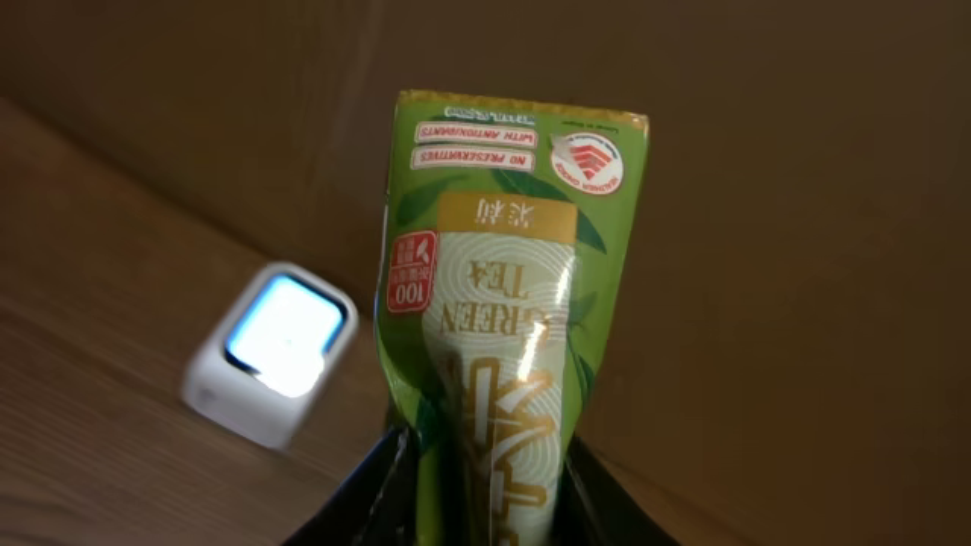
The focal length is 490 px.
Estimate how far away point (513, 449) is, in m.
0.075
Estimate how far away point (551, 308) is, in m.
0.078
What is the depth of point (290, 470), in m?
0.399
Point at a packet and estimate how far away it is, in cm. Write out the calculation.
Position in the image: (513, 176)
Endpoints: (376, 311), (605, 337)
Size in pixels = sqrt((605 - 376)**2 + (337 - 311)**2) = 230 px
True size ~ 3.9 cm
Distance from the camera = focal length * true size / size in pixels = 490 * 3.9 / 230 = 8.3 cm
